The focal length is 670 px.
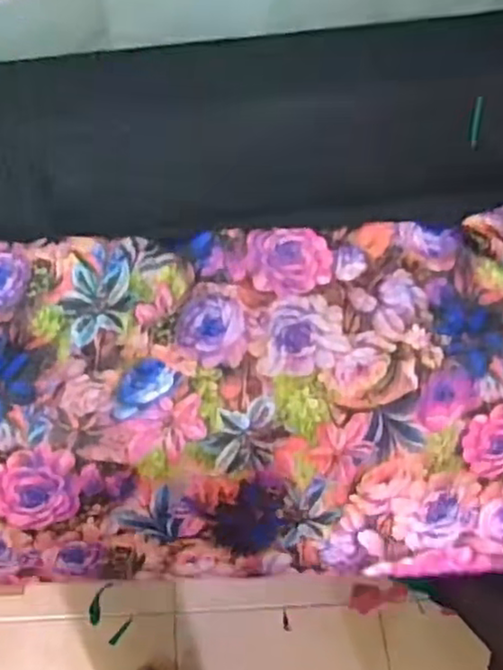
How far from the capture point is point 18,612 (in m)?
1.238

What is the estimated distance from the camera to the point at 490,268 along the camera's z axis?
56.7cm

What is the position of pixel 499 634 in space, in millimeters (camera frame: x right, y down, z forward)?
(370, 460, 1017)

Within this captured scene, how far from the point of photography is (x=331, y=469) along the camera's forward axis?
527 millimetres

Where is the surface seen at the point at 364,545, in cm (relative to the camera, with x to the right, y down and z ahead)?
(9.3, 18.1, 56.1)

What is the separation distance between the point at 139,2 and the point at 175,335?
607mm

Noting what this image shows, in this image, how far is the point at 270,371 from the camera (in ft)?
1.741

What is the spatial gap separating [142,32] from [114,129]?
351mm

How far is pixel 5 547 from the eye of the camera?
1.689 ft

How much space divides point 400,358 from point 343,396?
5.5 centimetres

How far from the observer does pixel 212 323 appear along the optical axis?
554 mm

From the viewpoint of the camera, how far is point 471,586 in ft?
3.562

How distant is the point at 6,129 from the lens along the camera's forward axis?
68.8 centimetres

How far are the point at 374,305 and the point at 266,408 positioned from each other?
131mm

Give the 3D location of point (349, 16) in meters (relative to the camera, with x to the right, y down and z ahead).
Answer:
(0.123, -0.418, 0.970)

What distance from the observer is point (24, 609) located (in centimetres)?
124.0
